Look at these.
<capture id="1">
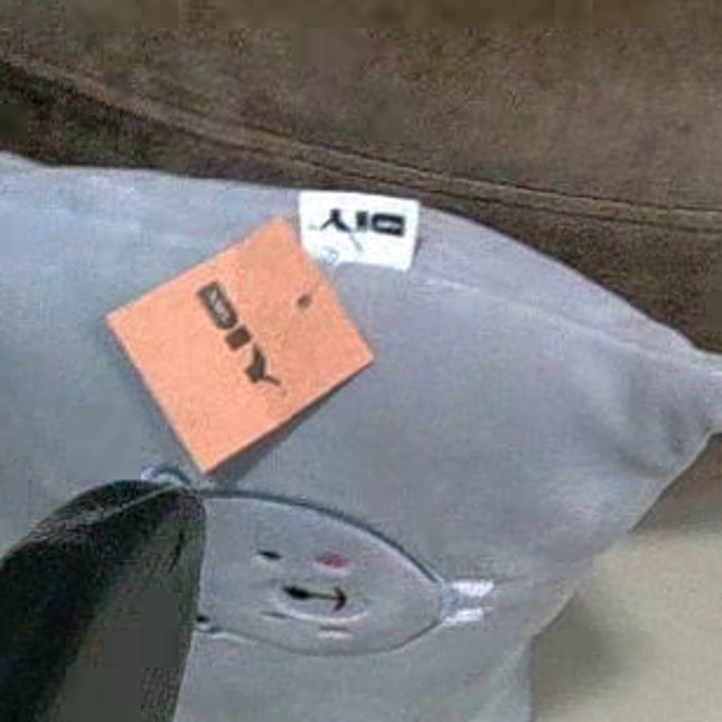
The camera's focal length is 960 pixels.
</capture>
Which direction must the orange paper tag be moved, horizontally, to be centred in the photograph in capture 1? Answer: right
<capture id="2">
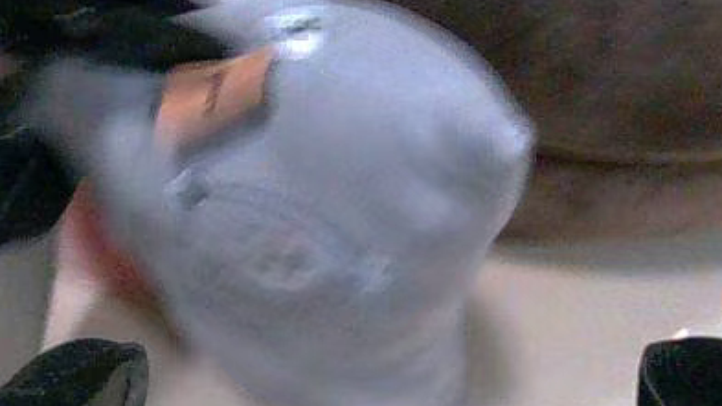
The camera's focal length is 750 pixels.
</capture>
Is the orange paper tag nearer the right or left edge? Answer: left
